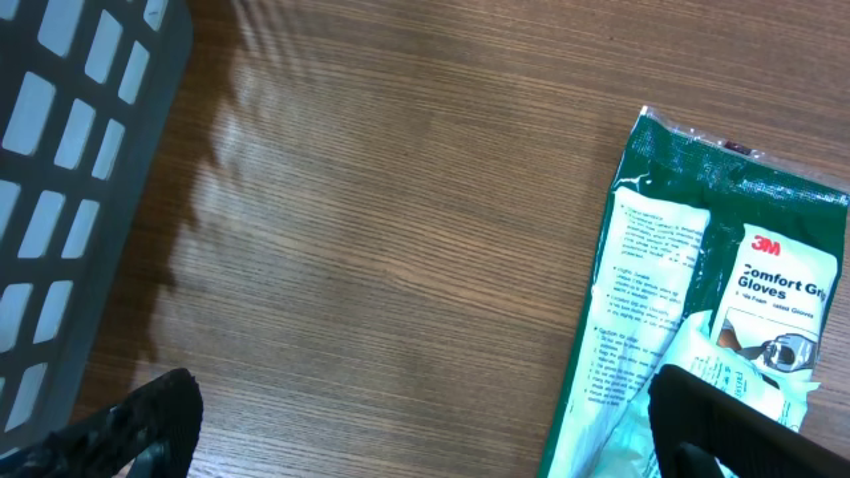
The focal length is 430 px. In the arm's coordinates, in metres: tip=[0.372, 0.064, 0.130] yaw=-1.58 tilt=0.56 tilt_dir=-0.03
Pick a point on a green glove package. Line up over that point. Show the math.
Green glove package: pixel (721, 246)
Going straight down, the gripper lands at: (420, 328)
Error right in the picture ≈ 0.163 m
Error up in the picture ≈ 0.046 m
Picture right, in the arm's axes = (cos(yaw), sin(yaw)) = (cos(-1.58), sin(-1.58)) = (-0.009, -1.000)
Picture up, in the arm's axes = (-sin(yaw), cos(yaw)) = (1.000, -0.009)
Move = error right × picture right + error up × picture up = 0.163 × (-0.009, -1.000) + 0.046 × (1.000, -0.009) = (0.045, -0.163) m
Goal = tip + move = (0.372, 0.064) + (0.045, -0.163) = (0.417, -0.099) m
Distance to move = √(0.045² + (-0.163)²) = 0.169 m
Lined up already (within 0.02 m)? 0.169 ≥ 0.02, so no
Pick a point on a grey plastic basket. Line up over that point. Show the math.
Grey plastic basket: pixel (93, 52)
Going straight down, the gripper lands at: (420, 328)
Error right in the picture ≈ -0.128 m
Error up in the picture ≈ 0.111 m
Picture right, in the arm's axes = (cos(yaw), sin(yaw)) = (cos(-1.58), sin(-1.58)) = (-0.009, -1.000)
Picture up, in the arm's axes = (-sin(yaw), cos(yaw)) = (1.000, -0.009)
Move = error right × picture right + error up × picture up = -0.128 × (-0.009, -1.000) + 0.111 × (1.000, -0.009) = (0.112, 0.127) m
Goal = tip + move = (0.372, 0.064) + (0.112, 0.127) = (0.484, 0.191) m
Distance to move = √(0.112² + 0.127²) = 0.169 m
Lined up already (within 0.02 m)? 0.169 ≥ 0.02, so no
